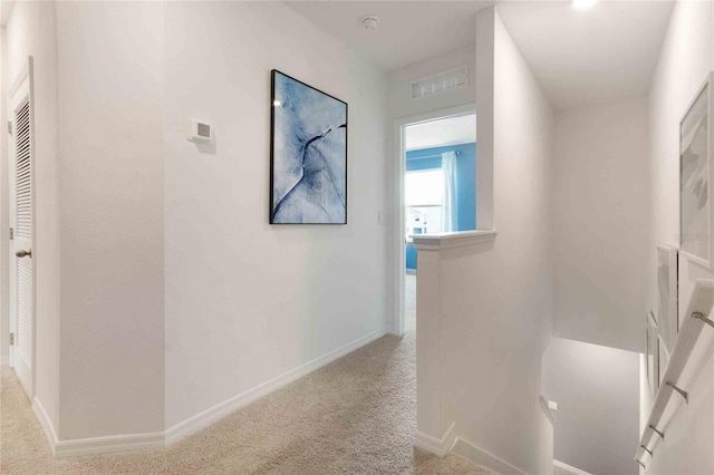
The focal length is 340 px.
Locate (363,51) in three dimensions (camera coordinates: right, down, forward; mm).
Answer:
(51, -1532, 2832)

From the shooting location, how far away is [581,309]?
3721mm

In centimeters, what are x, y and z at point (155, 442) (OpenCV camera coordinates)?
(-95, 97, 162)

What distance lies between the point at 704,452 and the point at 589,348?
13.3 ft

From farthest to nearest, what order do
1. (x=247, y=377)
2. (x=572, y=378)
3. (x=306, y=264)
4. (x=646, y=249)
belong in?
1. (x=572, y=378)
2. (x=646, y=249)
3. (x=306, y=264)
4. (x=247, y=377)

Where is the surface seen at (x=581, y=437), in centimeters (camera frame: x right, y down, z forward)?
(311, 277, 475)

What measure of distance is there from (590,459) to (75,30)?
6.74m

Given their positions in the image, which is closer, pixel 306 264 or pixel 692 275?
pixel 692 275

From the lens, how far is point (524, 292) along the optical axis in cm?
284

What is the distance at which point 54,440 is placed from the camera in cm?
156

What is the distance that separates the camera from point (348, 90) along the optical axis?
2.79 metres

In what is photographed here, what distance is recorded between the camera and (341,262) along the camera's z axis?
9.05ft

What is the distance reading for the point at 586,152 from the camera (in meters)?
3.62

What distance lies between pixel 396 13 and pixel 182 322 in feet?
7.64

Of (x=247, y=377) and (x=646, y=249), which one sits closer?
(x=247, y=377)

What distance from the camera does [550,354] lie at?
396 centimetres

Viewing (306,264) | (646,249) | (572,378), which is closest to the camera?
(306,264)

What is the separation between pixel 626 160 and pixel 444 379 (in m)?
3.20

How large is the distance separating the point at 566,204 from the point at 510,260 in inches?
70.7

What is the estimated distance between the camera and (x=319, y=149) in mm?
2477

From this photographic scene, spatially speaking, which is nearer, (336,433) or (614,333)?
(336,433)

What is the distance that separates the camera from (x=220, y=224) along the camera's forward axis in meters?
1.88

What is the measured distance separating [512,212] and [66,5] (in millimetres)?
2725
